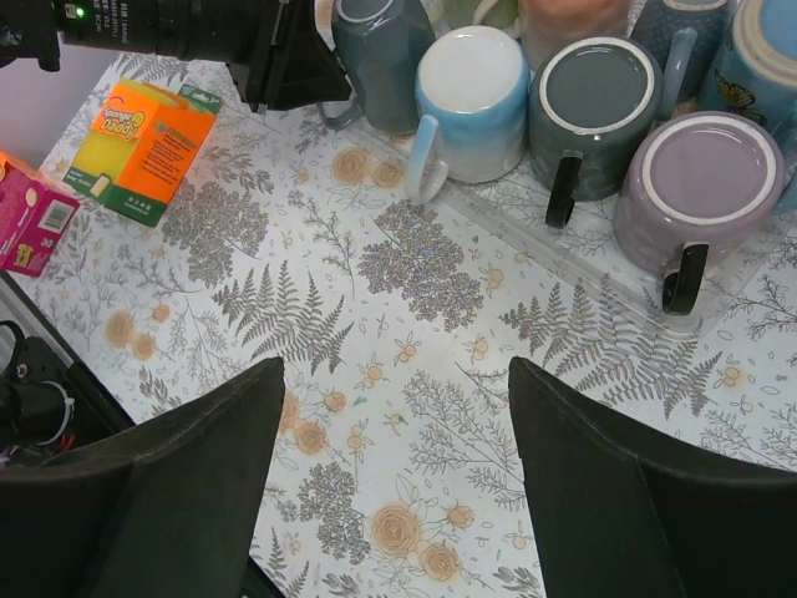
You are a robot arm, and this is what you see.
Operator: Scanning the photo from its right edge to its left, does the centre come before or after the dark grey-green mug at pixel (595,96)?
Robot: After
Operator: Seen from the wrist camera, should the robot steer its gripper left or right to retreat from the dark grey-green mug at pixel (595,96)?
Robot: Left
